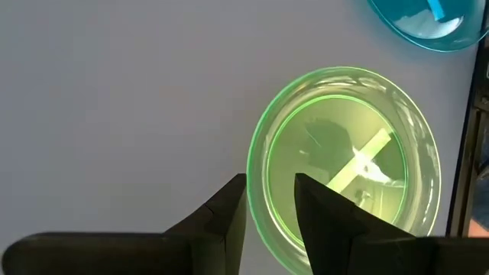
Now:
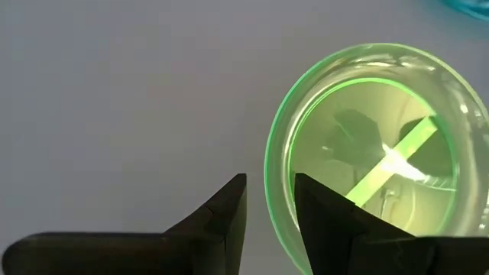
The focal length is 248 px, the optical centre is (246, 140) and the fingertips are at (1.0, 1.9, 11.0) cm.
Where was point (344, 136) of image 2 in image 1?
[316, 143]
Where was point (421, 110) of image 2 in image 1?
[379, 121]
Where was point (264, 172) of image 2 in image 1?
[247, 173]
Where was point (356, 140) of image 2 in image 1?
[325, 146]
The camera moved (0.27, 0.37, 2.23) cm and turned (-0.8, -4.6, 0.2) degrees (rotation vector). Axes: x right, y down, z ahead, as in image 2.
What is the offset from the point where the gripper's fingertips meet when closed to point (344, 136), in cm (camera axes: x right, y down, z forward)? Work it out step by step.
Same point in image 1: (316, 143)
Lens distortion: small
Corrected for the turn = (316, 143) rotated by (0.8, 4.6, -0.2) degrees = (338, 139)
Parallax in x = 338 - 344 = -6 px, too small to triangulate
Depth ≈ 16.8 cm
Right of the camera = (x - centre x) · depth / focal length = (344 - 246) · 16.8 / 248 = 6.6 cm
Down from the camera = (y - centre y) · depth / focal length = (136 - 140) · 16.8 / 248 = -0.3 cm
Offset = (right, down, depth) - fingertips = (6.6, -0.3, 16.8) - (1.0, 1.9, 11.0) = (5.6, -2.2, 5.8) cm
Would closing now pinch that exact spot? no
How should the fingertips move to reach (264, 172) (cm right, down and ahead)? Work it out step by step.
Same point in image 1: (247, 173)
Lens distortion: small
Corrected for the turn = (247, 173) rotated by (0.8, 4.6, -0.2) degrees = (267, 170)
Parallax in x = 267 - 264 = 3 px, too small to triangulate
Depth ≈ 15.4 cm
Right of the camera = (x - centre x) · depth / focal length = (264 - 246) · 15.4 / 248 = 1.1 cm
Down from the camera = (y - centre y) · depth / focal length = (172 - 140) · 15.4 / 248 = 2.0 cm
Offset = (right, down, depth) - fingertips = (1.1, 2.0, 15.4) - (1.0, 1.9, 11.0) = (0.1, 0.1, 4.4) cm
Would closing now pinch that exact spot? no
